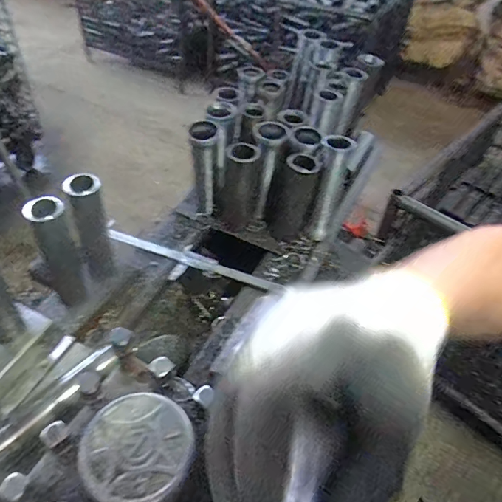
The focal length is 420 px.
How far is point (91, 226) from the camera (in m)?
0.622
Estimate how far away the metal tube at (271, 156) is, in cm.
79.4
